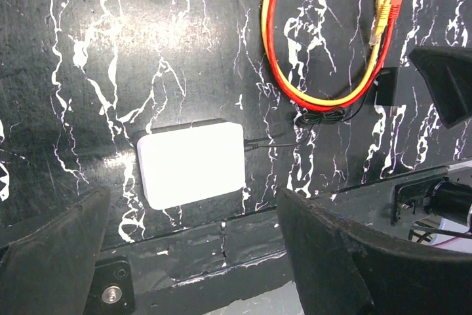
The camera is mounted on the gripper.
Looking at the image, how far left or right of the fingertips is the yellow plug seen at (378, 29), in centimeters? 21.7 centimeters to the right or so.
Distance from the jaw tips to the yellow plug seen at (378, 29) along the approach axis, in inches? Around 9.8 inches to go.
